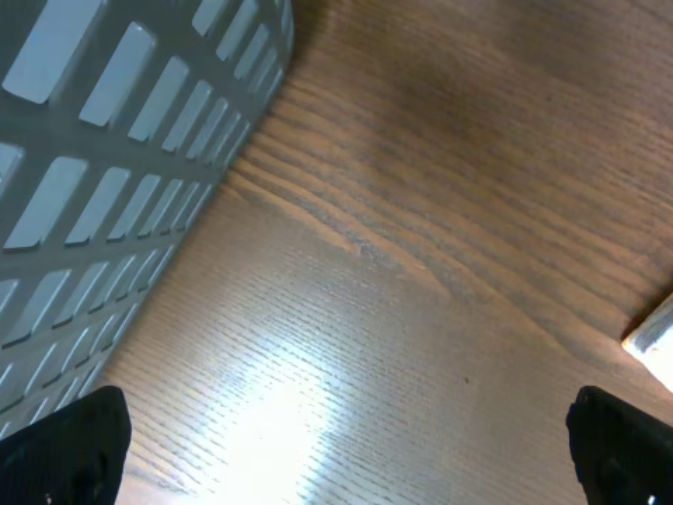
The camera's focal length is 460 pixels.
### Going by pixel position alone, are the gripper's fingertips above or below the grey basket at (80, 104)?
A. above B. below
B. below

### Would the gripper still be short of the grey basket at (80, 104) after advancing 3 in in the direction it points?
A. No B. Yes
A. No

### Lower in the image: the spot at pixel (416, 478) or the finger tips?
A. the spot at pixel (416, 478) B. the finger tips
A. the spot at pixel (416, 478)

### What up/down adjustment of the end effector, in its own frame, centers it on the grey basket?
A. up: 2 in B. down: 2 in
A. up: 2 in

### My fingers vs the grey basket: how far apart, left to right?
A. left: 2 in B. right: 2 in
A. left: 2 in

